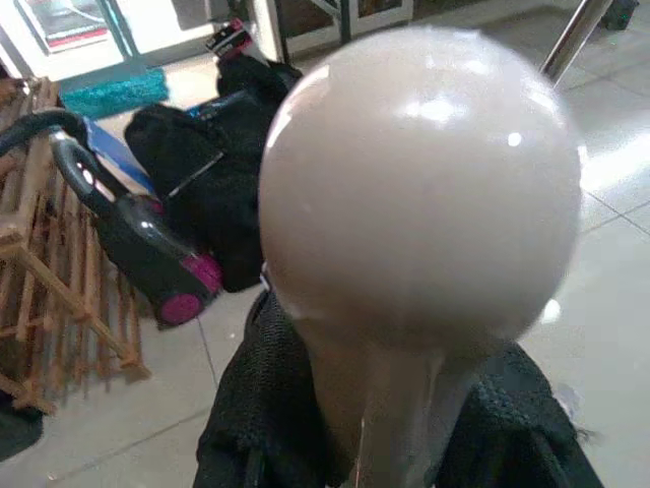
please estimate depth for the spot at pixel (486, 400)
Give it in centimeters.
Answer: 6.0 cm
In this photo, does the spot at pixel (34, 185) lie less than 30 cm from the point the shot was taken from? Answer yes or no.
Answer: no
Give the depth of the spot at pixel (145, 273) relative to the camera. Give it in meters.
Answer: 0.884 m
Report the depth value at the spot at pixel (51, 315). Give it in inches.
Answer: 28.5 in
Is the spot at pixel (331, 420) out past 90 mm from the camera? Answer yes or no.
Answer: no
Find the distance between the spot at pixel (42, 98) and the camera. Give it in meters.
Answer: 0.896 m
